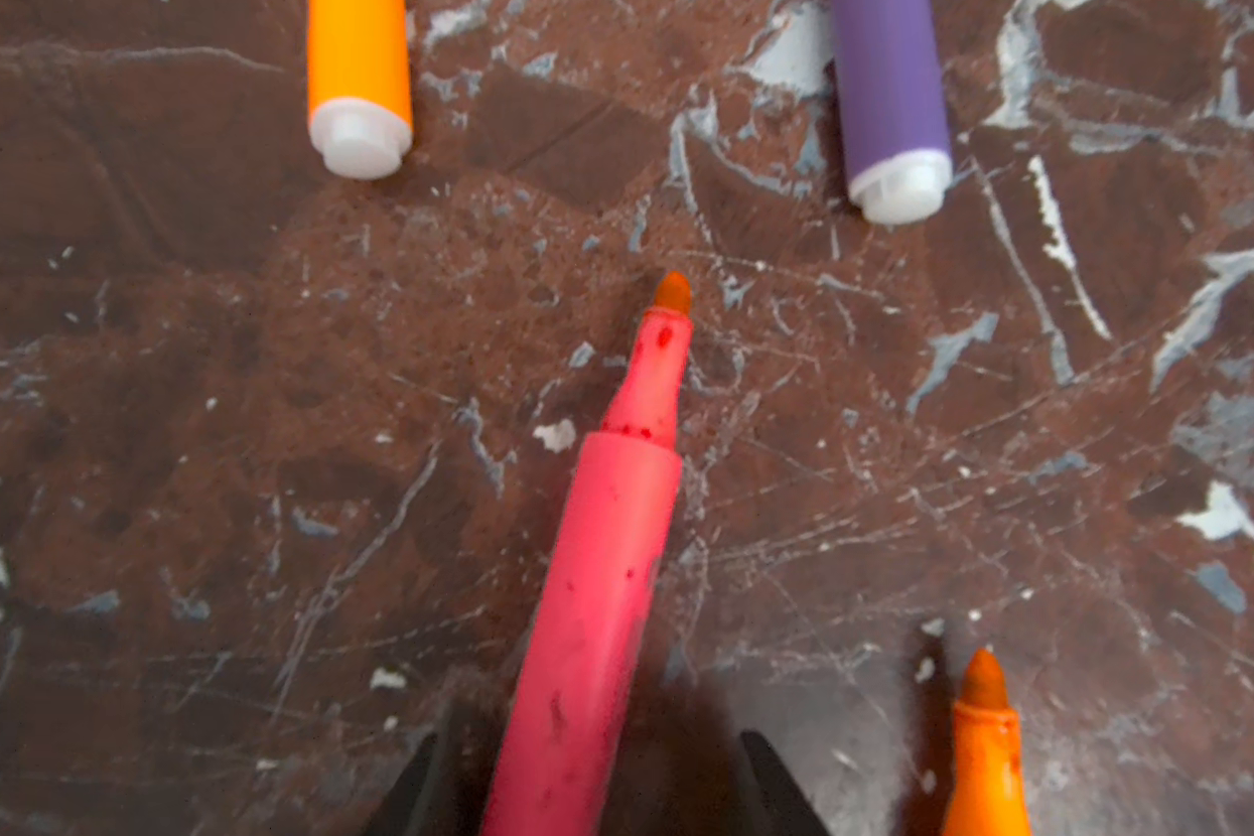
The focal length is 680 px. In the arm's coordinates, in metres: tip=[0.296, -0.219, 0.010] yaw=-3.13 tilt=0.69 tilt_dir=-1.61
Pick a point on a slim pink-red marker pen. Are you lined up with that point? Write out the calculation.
Slim pink-red marker pen: at (606, 568)
Spot straight below the gripper: (590, 779)
Error right in the image ≈ 0.001 m
Error up in the image ≈ 0.027 m
Image right, in the arm's axes = (cos(yaw), sin(yaw)) = (cos(-3.13), sin(-3.13)) = (-1.000, -0.012)
Image up, in the arm's axes = (-sin(yaw), cos(yaw)) = (0.012, -1.000)
Move = error right × image right + error up × image up = 0.001 × (-1.000, -0.012) + 0.027 × (0.012, -1.000) = (-0.001, -0.027) m
Goal = tip + move = (0.296, -0.219) + (-0.001, -0.027) = (0.295, -0.246) m
Length of the move = √((-0.001)² + (-0.027)²) = 0.027 m
Lined up (within 0.02 m)? 0.027 ≥ 0.02, so no
